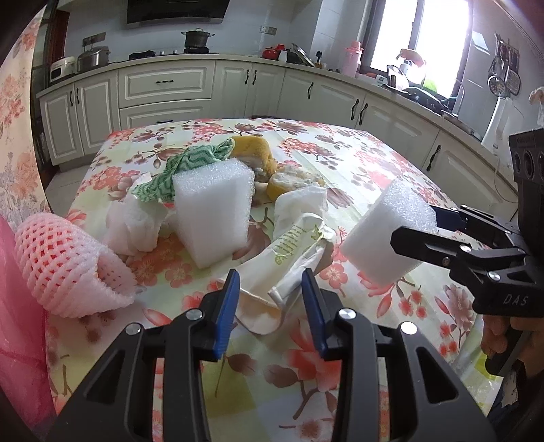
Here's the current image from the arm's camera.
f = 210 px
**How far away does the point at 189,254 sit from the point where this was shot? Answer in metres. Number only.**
0.180

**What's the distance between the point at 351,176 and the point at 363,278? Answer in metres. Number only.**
0.213

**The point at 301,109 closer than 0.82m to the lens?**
nope

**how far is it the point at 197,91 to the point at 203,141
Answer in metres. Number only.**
1.336

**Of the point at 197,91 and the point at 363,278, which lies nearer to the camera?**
point at 363,278

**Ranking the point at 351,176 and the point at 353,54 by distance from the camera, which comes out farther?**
point at 353,54

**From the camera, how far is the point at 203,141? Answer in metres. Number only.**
0.347

